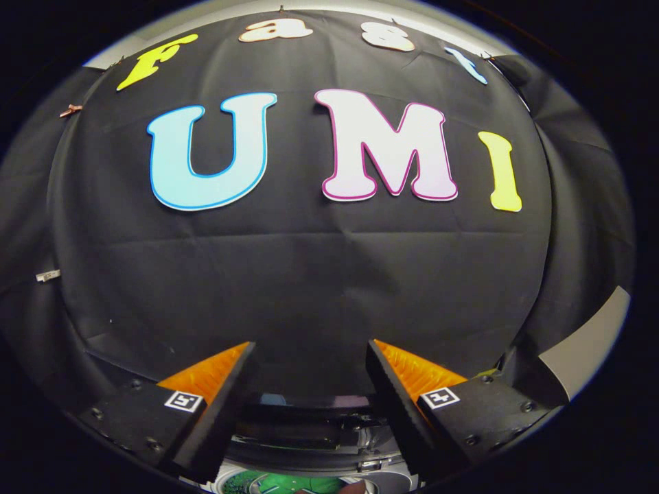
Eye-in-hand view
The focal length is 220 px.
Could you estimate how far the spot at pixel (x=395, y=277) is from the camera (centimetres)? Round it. That's 51 cm.
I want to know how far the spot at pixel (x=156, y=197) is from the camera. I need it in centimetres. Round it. 38 cm from the camera.
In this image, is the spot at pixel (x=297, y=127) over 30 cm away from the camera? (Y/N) Y.
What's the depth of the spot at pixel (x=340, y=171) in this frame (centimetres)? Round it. Maybe 45 cm.
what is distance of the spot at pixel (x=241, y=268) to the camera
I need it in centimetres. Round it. Around 45 cm.
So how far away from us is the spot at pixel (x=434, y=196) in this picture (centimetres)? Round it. About 49 cm.
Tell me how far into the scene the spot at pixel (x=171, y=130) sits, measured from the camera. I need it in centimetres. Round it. 36 cm, roughly.
